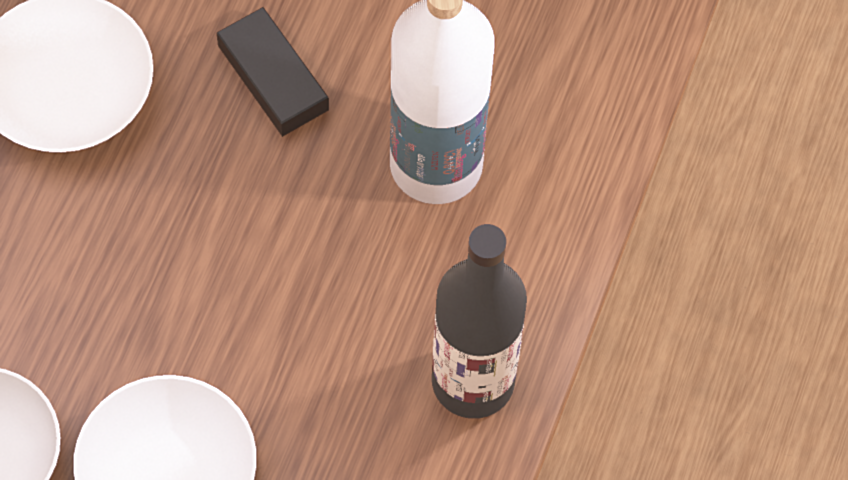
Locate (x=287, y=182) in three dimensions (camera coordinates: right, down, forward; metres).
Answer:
(-0.128, -0.054, 2.285)

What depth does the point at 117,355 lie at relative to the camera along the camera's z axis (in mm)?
2208

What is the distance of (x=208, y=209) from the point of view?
2.271m

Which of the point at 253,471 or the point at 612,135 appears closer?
the point at 253,471

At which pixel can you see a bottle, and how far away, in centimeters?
(439, 99), 208.9 centimeters

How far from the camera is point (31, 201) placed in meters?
2.271

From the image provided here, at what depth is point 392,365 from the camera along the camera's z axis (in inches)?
86.99

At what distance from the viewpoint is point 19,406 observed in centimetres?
216.8

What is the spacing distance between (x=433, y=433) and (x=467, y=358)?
145mm

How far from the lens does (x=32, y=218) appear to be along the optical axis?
2264mm

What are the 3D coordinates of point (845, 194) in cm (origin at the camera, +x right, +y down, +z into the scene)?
(55.2, -6.0, 318.7)

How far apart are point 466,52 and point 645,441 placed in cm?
109.4

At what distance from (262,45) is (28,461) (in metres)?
0.456

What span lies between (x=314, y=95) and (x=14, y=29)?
0.295 meters

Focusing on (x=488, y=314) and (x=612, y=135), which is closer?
(x=488, y=314)

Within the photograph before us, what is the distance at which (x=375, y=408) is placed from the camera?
2192 mm

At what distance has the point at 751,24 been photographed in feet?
10.799

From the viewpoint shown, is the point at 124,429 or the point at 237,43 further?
the point at 237,43
